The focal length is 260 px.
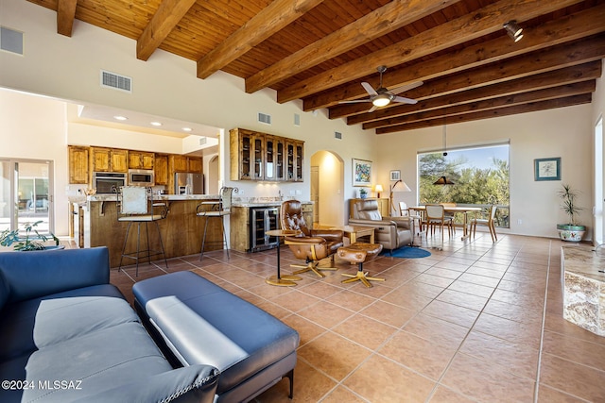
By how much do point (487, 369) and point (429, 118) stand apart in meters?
6.77

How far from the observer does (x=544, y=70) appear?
13.6 feet

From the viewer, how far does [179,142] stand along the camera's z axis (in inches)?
317

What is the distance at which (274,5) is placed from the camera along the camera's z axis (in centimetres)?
306

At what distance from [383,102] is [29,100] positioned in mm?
8068

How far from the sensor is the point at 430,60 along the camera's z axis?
444cm

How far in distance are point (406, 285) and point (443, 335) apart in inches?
43.7

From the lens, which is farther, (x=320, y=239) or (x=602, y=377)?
(x=320, y=239)

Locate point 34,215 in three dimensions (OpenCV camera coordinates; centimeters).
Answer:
(-645, 34, 631)

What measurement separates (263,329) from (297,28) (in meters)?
3.88

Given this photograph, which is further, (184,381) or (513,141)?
(513,141)

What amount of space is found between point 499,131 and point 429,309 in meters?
6.65

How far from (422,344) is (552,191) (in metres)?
6.95

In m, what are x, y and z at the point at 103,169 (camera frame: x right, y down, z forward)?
(-5.13, -0.83, 6.77)

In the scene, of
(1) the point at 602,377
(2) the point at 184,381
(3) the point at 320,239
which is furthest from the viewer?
(3) the point at 320,239

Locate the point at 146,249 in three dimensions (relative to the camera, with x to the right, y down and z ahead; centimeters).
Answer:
(-246, 76, 415)

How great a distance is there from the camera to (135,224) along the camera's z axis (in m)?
4.11

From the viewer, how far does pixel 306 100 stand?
647cm

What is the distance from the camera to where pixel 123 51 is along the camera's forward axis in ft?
12.7

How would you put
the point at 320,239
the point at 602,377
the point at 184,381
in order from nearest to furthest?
the point at 184,381 → the point at 602,377 → the point at 320,239

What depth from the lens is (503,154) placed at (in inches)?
277

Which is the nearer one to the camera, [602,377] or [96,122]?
[602,377]

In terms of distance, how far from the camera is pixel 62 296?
1.79 meters
